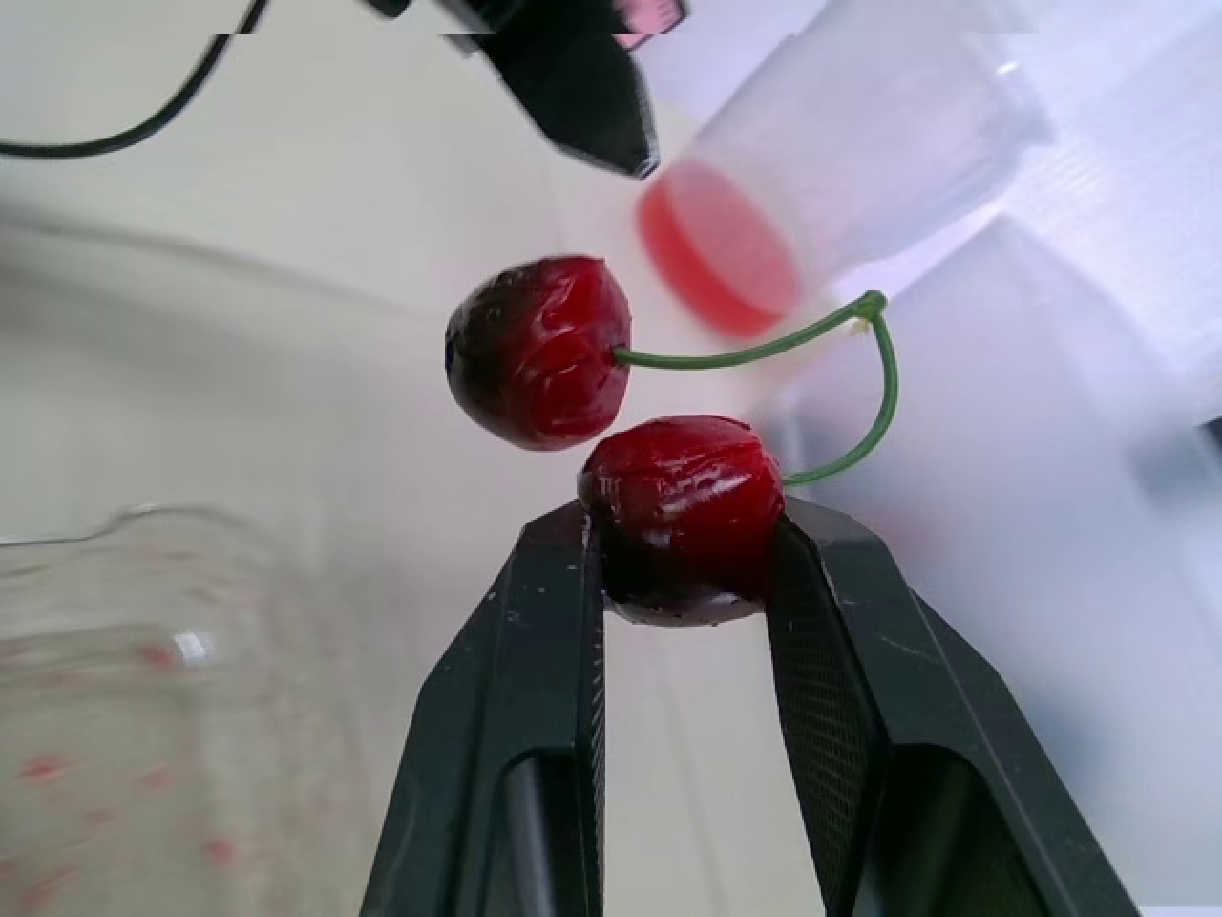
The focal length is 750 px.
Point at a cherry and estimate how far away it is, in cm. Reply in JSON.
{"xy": [537, 373], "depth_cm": 10.2}
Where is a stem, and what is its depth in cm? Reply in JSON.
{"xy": [625, 358], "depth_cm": 11.0}
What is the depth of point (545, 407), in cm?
10.4
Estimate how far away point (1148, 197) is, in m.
0.723
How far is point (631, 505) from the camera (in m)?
0.087
